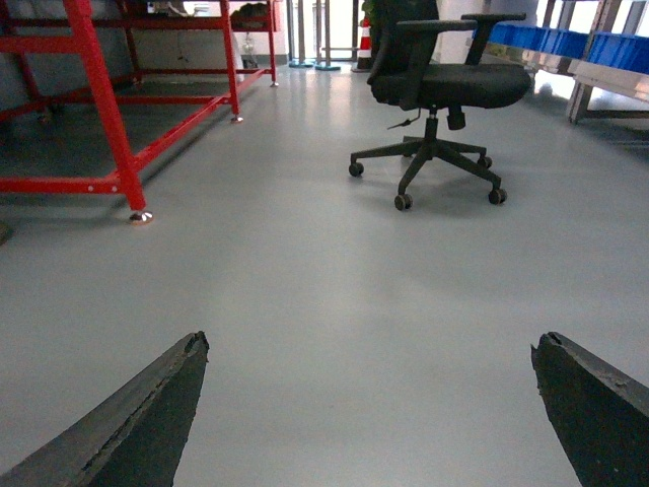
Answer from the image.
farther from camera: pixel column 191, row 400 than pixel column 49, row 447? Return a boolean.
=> true
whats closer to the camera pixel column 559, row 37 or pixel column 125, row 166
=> pixel column 125, row 166
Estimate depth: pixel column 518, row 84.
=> ~1.38 m
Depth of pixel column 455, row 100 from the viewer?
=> ~1.32 m
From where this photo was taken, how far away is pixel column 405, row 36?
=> ~1.42 m
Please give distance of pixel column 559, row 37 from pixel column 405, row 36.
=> ~1.70 m
